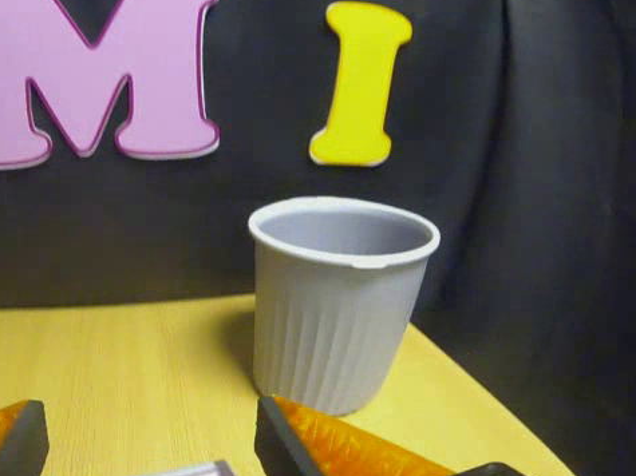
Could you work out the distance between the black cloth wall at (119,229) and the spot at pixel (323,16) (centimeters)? It comes to 43.5 cm.
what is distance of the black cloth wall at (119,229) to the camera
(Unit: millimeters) Somewhere near 530 mm.
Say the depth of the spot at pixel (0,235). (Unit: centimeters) The camera is 45.6 cm from the spot at pixel (0,235).
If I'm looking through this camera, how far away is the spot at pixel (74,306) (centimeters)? Around 55.5 cm.
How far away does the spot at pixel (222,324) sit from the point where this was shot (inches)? 23.1 in from the camera.
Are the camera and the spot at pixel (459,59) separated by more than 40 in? no
